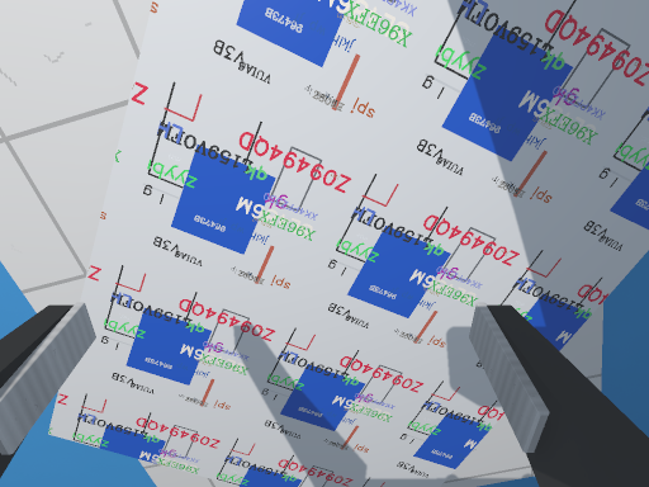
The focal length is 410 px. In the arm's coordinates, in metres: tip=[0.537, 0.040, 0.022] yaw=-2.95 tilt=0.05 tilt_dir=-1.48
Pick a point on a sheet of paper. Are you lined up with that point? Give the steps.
Sheet of paper: at (353, 227)
Going straight down, the gripper lands at: (295, 227)
Offset right in the image ~ 0.023 m
Offset up in the image ~ 0.000 m
Image right, in the arm's axes = (cos(yaw), sin(yaw)) = (cos(-2.95), sin(-2.95)) = (-0.982, -0.190)
Image up, in the arm's axes = (-sin(yaw), cos(yaw)) = (0.190, -0.982)
Move = offset right * image right + offset up * image up = 0.023 * (-0.982, -0.190) + 0.000 * (0.190, -0.982) = (-0.023, -0.004) m
New position = tip + move = (0.537, 0.040) + (-0.023, -0.004) = (0.514, 0.036) m
Distance to move = sqrt((-0.023)**2 + (-0.004)**2) = 0.023 m
Lined up (within 0.02 m)? 0.023 >= 0.02, so no
